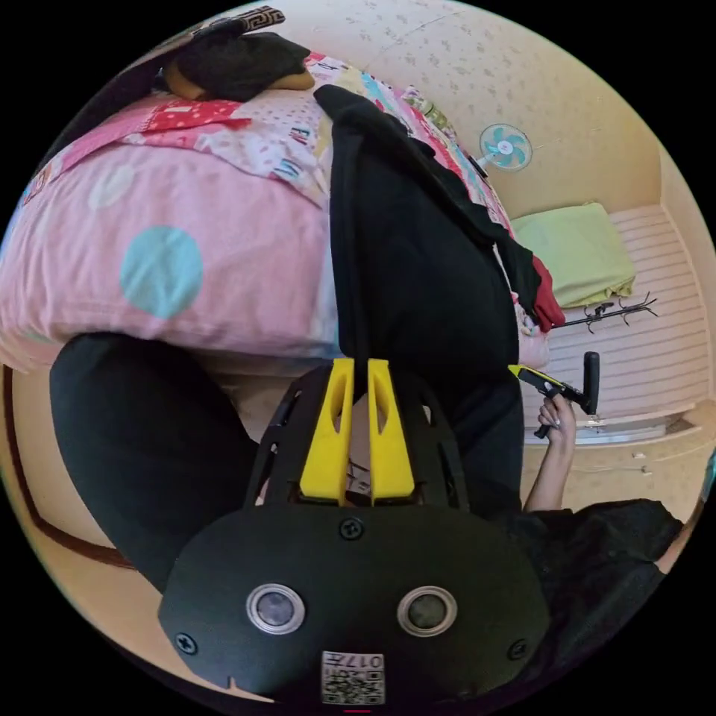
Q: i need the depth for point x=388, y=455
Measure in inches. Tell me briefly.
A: Measured from the camera, point x=388, y=455 is 2.8 in away.
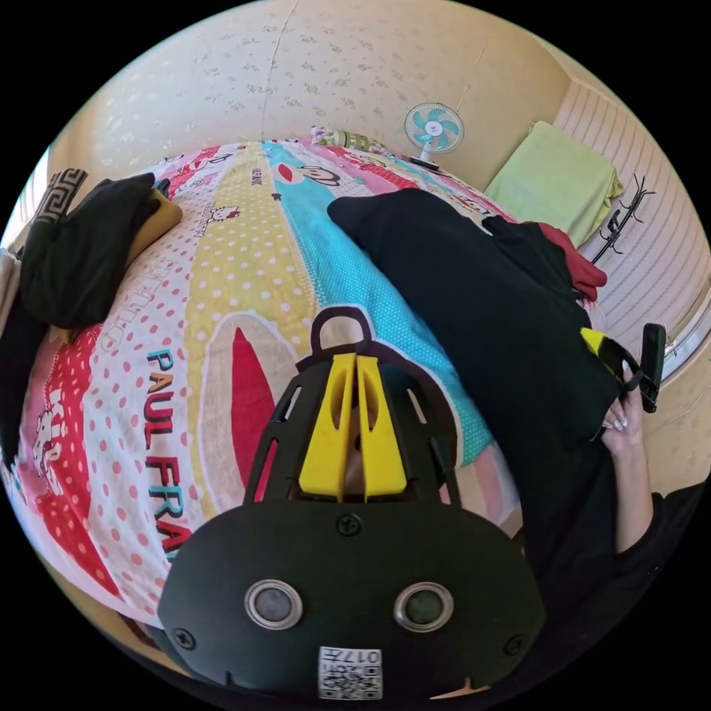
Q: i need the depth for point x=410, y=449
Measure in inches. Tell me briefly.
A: Measured from the camera, point x=410, y=449 is 2.8 in away.
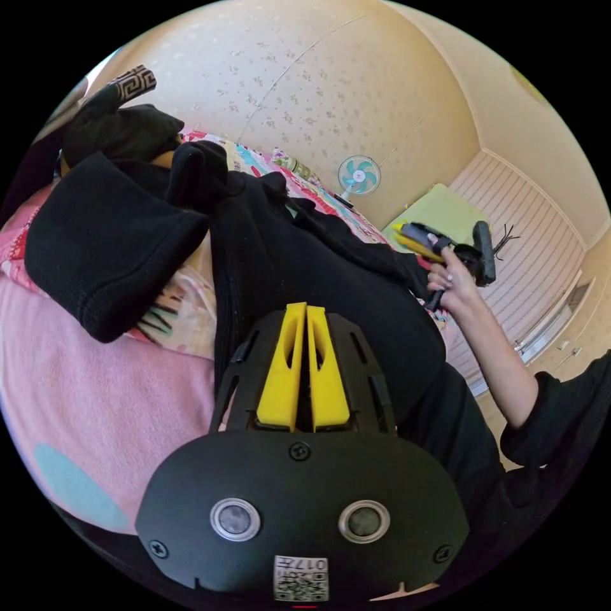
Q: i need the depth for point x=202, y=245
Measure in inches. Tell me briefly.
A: Measured from the camera, point x=202, y=245 is 5.9 in away.
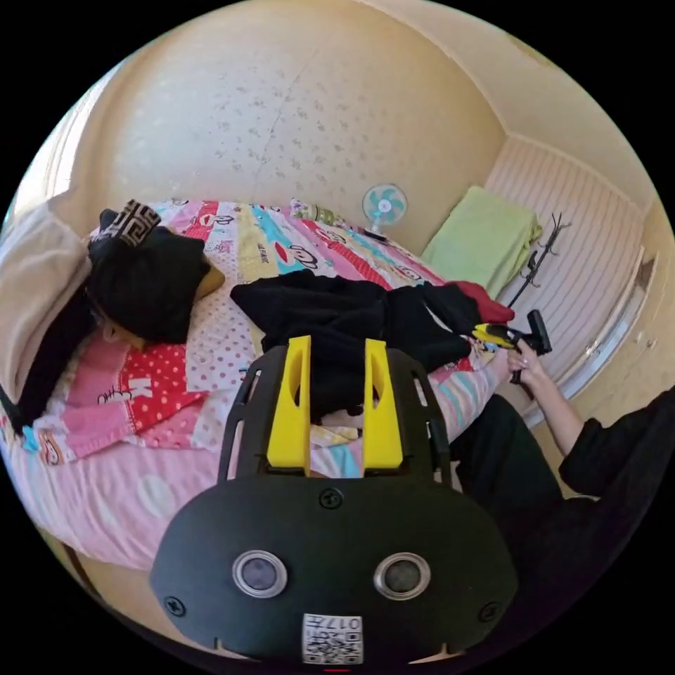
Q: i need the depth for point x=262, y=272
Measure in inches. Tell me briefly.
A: Measured from the camera, point x=262, y=272 is 22.3 in away.
